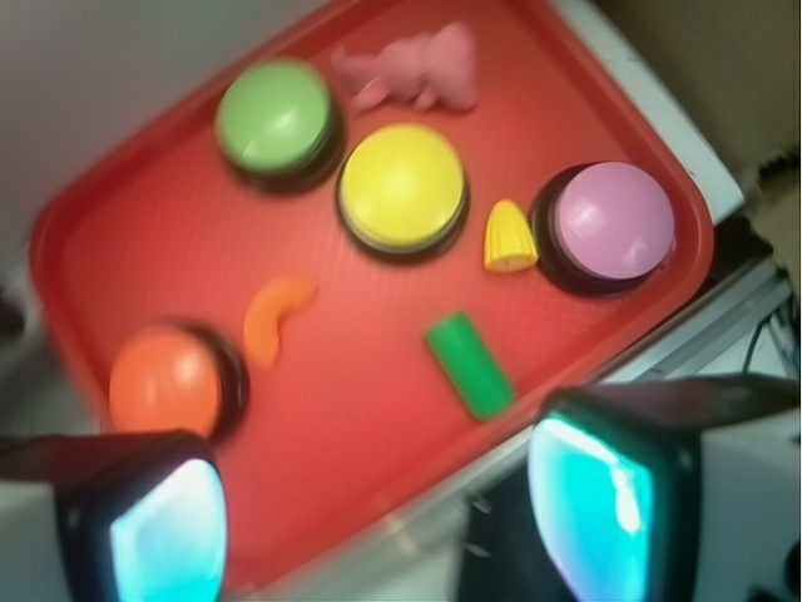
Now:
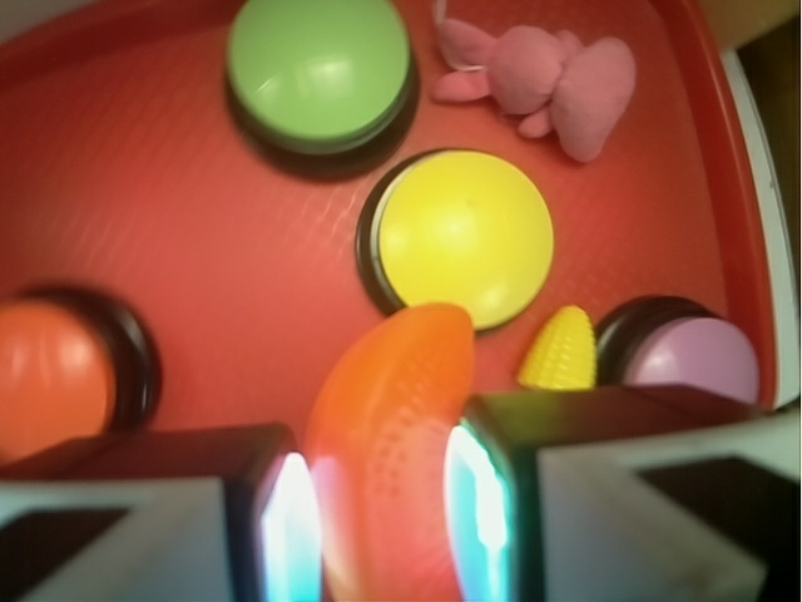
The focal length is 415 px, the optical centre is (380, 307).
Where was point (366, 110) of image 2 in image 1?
[312, 134]
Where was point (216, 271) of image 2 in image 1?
[259, 275]
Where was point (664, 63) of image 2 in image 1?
[503, 19]
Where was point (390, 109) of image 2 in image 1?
[326, 128]
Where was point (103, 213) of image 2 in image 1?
[175, 267]
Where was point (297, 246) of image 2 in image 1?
[304, 239]
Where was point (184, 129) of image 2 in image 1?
[208, 196]
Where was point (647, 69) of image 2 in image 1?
[492, 29]
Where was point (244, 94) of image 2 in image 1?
[239, 156]
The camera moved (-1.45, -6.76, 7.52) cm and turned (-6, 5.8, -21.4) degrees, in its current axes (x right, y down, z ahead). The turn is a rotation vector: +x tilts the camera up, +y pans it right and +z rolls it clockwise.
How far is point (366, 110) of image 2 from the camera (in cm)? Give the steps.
Match in image 1: (312, 134)
Lens distortion: small
Without the rotation = (312, 134) rotated by (6, -5.8, 21.4) degrees = (346, 56)
Shift in y = 56 - 110 = -54 px
Pixels from centre = 56 - 307 = -251 px
Depth = (focal length · move down - pixels from centre · move ahead) / shift = (415 · (-6.76) - (-251) · 7.52) / (-54) = (-2805.4 - (-1887.52)) / (-54) = -917.88 / (-54) = 17.0 cm
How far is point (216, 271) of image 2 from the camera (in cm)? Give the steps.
Match in image 1: (259, 275)
Lens distortion: small
Without the rotation = (259, 275) rotated by (6, -5.8, 21.4) degrees = (240, 177)
Shift in y = 177 - 271 = -94 px
Pixels from centre = 177 - 307 = -130 px
Depth = (focal length · move down - pixels from centre · move ahead) / shift = (415 · (-6.76) - (-130) · 7.52) / (-94) = (-2805.4 - (-977.6)) / (-94) = -1827.8 / (-94) = 19.4 cm
